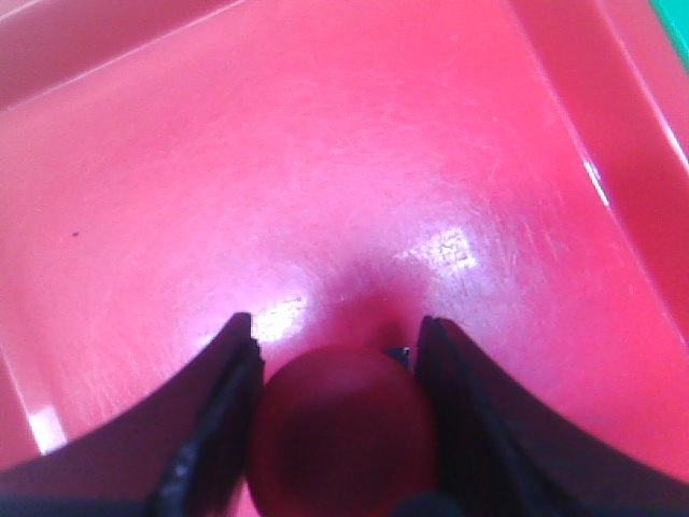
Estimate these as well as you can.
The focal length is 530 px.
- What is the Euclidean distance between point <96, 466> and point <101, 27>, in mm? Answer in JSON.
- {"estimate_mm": 162}
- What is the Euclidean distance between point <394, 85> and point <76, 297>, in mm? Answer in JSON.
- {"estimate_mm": 134}
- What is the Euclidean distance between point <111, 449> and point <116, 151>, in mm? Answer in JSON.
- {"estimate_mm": 146}
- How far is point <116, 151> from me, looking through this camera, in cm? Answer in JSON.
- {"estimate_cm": 19.1}
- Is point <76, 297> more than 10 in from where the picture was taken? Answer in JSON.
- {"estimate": false}
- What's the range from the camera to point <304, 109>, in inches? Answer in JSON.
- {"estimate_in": 7.4}
